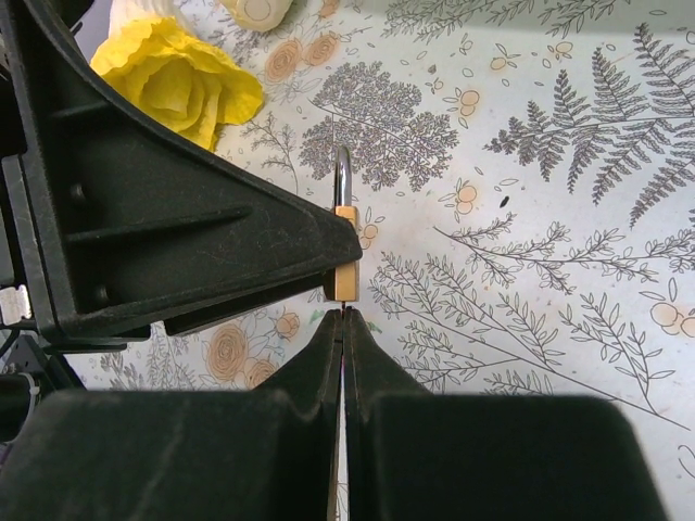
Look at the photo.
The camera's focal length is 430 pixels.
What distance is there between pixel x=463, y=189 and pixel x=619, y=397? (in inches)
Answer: approximately 4.8 in
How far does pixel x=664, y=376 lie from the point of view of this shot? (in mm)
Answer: approximately 166 mm
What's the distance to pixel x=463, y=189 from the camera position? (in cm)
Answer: approximately 23.3 cm
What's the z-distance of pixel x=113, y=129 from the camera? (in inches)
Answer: approximately 4.9 in
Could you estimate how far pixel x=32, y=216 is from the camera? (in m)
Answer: approximately 0.105 m
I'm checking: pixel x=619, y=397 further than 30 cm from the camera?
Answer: no
